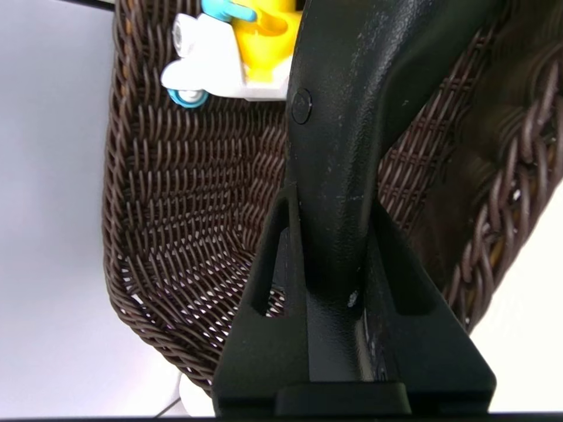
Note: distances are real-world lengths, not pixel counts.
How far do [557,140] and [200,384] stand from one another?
0.208 meters

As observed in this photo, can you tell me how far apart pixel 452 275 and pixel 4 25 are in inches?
8.03

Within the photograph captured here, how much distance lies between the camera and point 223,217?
11.45 inches

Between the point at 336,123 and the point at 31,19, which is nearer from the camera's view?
the point at 336,123

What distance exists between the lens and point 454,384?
2.56 inches

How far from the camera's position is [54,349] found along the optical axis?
26.7 centimetres

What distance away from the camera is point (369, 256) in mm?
100

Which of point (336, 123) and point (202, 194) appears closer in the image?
point (336, 123)

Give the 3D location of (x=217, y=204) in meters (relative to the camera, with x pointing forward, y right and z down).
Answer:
(0.282, -0.047, -0.005)

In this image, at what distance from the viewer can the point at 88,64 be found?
0.194 metres

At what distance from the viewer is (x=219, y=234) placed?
0.960 ft

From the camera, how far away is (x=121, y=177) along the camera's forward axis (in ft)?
0.708

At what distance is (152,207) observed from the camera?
240 mm

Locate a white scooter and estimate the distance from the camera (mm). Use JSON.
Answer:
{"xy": [215, 61], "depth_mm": 177}

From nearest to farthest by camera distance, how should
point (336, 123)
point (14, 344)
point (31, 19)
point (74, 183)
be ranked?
point (336, 123) → point (31, 19) → point (74, 183) → point (14, 344)

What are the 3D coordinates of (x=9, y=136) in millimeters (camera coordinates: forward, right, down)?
(183, -129, -35)

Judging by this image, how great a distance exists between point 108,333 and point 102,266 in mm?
71

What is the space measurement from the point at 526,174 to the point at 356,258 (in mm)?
58
